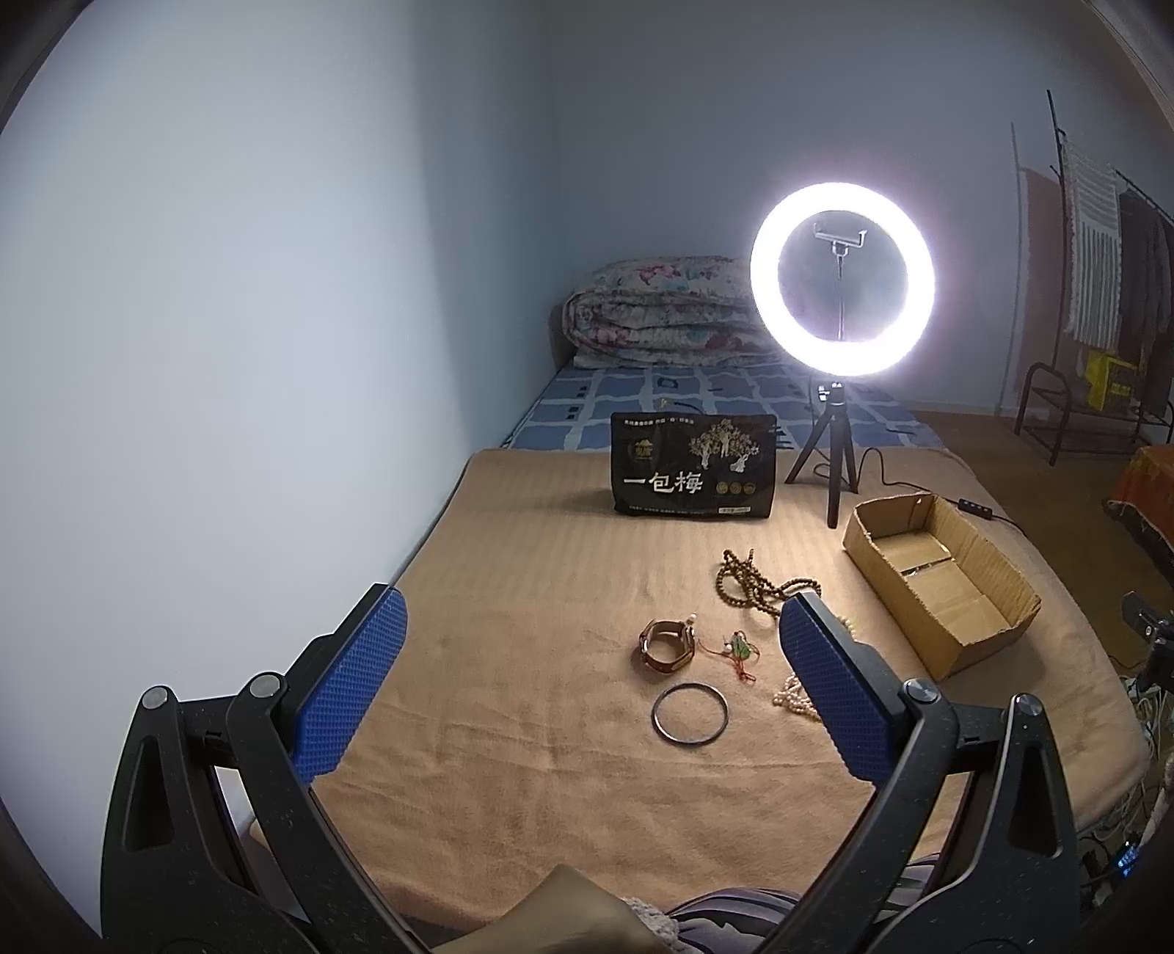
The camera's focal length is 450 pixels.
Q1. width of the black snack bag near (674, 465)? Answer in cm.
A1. About 14.6 centimetres, judging by the image.

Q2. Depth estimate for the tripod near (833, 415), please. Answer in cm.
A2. 58.7 centimetres.

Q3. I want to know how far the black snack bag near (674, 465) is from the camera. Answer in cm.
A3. 63.5 centimetres, roughly.

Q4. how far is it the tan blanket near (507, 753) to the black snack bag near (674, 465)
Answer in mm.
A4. Approximately 436 millimetres.

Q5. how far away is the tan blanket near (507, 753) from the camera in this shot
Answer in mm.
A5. Roughly 343 millimetres.

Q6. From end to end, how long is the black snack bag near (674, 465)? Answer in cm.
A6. Looks like 23.5 centimetres.

